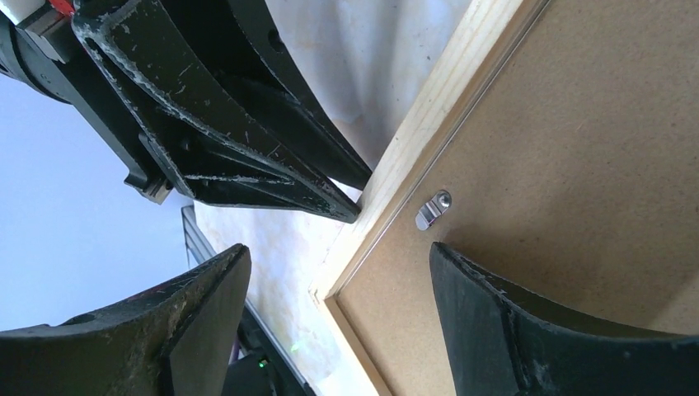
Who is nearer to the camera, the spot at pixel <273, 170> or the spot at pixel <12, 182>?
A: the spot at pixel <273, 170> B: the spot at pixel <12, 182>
A
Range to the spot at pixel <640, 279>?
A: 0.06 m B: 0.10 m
B
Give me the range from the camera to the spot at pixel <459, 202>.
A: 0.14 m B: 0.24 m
A
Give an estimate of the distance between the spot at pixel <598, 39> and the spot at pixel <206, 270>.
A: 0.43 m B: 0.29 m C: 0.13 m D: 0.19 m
C
